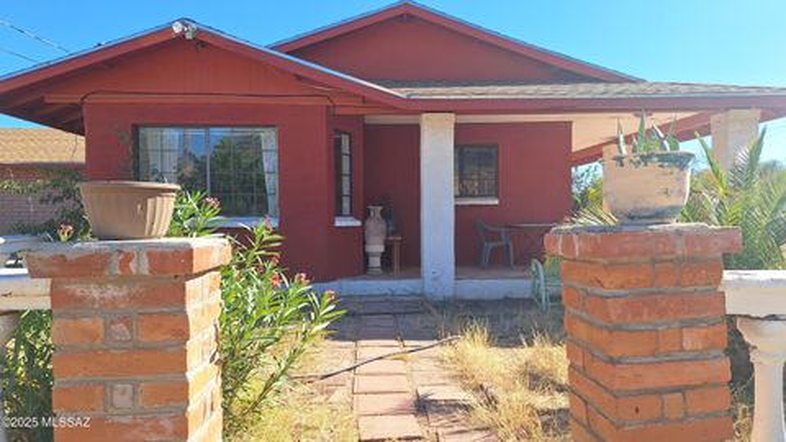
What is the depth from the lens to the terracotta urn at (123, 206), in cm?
179.3
